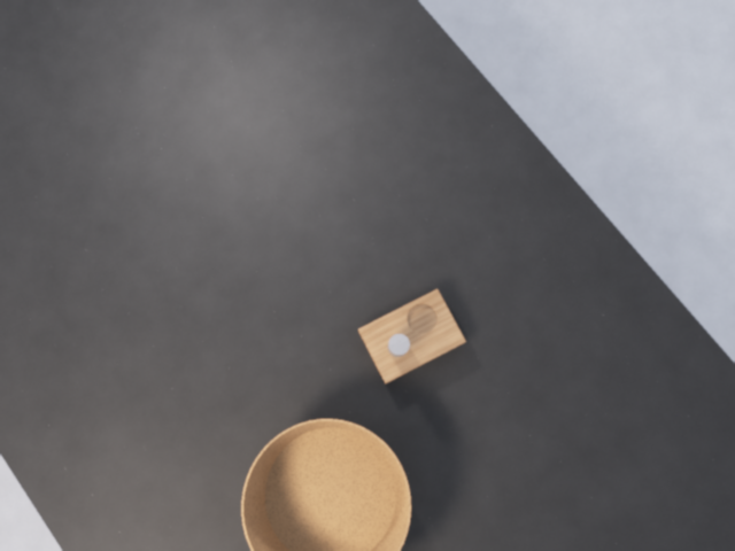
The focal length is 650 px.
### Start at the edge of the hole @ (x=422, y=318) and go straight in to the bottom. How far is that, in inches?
0.2 in.

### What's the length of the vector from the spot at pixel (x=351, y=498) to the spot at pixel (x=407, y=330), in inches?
8.8 in.

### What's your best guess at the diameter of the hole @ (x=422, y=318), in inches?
1.5 in.

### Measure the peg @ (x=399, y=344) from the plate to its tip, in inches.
1.7 in.

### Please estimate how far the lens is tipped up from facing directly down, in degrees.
11°.

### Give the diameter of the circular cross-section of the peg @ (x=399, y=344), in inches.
1.0 in.

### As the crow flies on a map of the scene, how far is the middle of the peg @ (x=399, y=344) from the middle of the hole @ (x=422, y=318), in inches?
1.9 in.

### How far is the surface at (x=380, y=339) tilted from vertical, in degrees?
90°.

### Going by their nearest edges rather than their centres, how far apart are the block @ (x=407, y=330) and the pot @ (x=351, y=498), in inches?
2.6 in.

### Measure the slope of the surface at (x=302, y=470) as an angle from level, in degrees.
0°.

